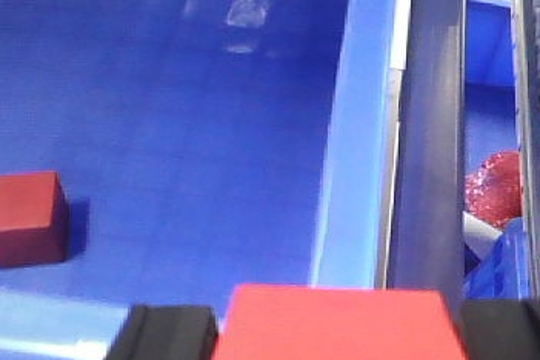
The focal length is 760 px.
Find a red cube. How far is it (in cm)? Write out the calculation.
Pixel: (22, 226)
Endpoints: (20, 174), (27, 265)
Span in the image = √((27 - 20)² + (265 - 174)²) = 91 px
Real span ≈ 4.7 cm
Depth = focal length · real span / span in the image = 760 · 4.7 / 91 = 39.3 cm
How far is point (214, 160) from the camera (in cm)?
45.9
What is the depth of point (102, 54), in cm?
51.7
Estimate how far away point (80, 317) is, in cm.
20.7
